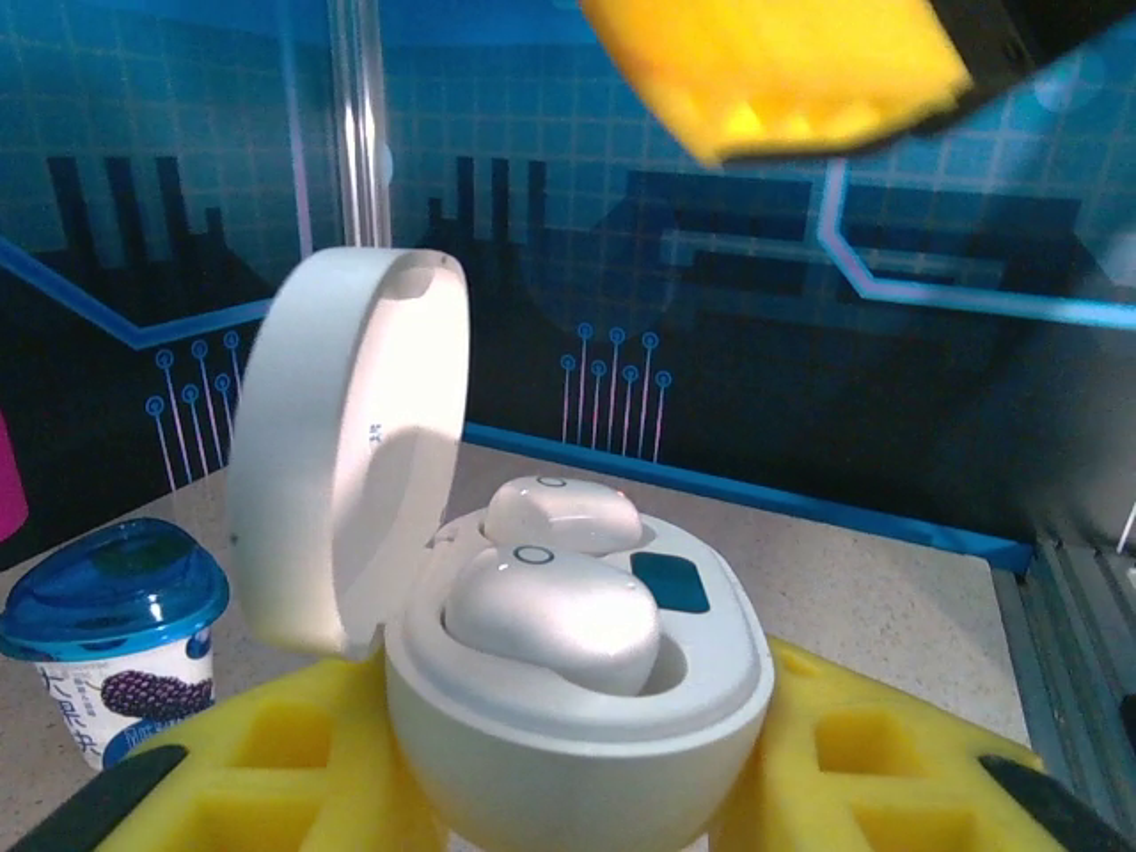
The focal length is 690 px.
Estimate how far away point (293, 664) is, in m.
0.44
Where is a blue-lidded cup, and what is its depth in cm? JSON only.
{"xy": [112, 616], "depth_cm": 32.7}
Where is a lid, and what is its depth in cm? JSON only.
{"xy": [377, 403], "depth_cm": 7.6}
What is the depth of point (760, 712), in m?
0.06
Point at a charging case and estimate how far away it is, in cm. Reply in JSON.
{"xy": [529, 762], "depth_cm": 5.4}
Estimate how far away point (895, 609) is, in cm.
52.0
